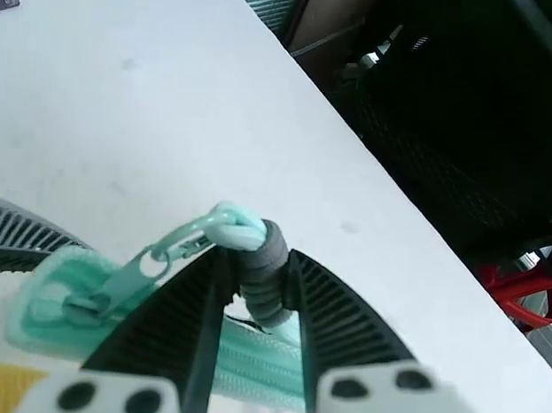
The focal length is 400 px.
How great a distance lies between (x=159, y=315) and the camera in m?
0.100

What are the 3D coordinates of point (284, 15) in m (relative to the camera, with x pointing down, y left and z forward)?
(-0.513, -0.024, 1.072)

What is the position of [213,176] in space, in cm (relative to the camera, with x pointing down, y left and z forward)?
(-3.1, 6.4, 40.8)

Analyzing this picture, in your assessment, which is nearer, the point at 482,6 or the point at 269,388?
the point at 269,388

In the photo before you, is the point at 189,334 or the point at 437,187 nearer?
the point at 189,334

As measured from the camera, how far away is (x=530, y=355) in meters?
0.458

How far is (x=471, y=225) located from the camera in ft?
2.465

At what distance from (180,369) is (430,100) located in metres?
0.723

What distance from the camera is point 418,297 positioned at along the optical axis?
435 millimetres

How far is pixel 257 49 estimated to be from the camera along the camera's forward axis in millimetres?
523

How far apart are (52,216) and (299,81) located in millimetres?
340

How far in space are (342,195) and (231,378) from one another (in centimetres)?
34.7

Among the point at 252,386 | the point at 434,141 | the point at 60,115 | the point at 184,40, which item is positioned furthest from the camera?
the point at 434,141

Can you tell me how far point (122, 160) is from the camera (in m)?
0.376

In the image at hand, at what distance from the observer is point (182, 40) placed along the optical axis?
0.476 metres

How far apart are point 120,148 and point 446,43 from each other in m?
0.531

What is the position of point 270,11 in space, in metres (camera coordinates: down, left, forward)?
(-0.502, 0.013, 1.027)

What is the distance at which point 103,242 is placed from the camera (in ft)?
1.084

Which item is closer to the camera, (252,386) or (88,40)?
(252,386)

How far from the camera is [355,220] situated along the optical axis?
0.454 meters

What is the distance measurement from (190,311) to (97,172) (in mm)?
297

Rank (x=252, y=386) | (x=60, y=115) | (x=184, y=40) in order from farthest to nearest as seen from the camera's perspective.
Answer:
(x=184, y=40) → (x=60, y=115) → (x=252, y=386)
